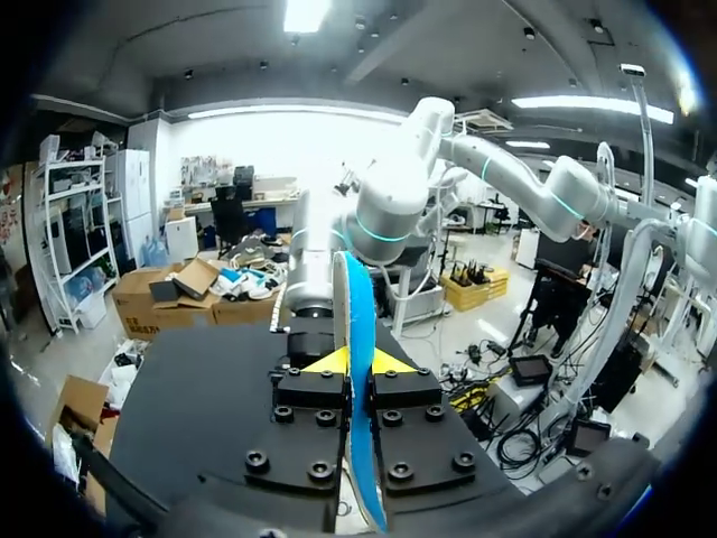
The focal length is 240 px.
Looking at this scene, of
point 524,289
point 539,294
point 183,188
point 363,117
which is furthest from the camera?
point 363,117

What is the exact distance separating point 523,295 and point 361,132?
13.921 ft

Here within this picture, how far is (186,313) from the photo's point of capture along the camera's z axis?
102.8 cm

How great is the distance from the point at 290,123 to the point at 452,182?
3.962 metres

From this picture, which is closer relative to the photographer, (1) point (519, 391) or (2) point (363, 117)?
(1) point (519, 391)

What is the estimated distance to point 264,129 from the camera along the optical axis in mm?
3797

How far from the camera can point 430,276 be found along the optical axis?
6.756 feet

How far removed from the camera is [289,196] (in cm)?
420.4

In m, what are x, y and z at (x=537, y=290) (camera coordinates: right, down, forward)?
(1.256, 0.199, 1.340)

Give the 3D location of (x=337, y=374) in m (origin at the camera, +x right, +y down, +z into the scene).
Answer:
(-0.009, 0.043, 0.084)

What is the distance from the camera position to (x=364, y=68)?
9.228 ft

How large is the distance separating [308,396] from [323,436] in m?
0.017

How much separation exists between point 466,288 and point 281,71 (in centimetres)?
467.2

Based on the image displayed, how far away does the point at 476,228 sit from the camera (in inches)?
222.69

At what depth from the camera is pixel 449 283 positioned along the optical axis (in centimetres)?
222.4

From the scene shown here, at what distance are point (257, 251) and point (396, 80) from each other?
4.589 meters

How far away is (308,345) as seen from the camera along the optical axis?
25.0 centimetres

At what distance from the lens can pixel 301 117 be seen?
3.940m

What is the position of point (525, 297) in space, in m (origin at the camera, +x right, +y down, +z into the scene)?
(2.052, 0.432, 2.407)

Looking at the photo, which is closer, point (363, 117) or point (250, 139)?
point (250, 139)

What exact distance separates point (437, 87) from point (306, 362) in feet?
18.203

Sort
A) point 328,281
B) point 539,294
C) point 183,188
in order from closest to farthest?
point 328,281, point 539,294, point 183,188

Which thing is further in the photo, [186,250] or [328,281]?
[186,250]
